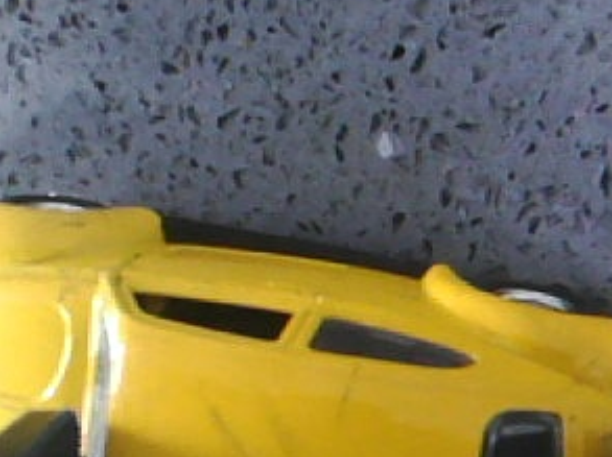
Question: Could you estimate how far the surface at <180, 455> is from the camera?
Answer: Around 11.1 cm.

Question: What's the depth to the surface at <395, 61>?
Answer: 14.7 cm.

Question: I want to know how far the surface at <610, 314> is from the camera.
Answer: 14.2 cm or so.

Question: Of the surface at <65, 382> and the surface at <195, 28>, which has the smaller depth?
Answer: Closer: the surface at <65, 382>

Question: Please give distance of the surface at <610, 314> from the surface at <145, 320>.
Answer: 6.6 cm or so.

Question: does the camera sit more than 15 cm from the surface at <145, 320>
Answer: No

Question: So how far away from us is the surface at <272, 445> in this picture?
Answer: Roughly 11.0 cm from the viewpoint.

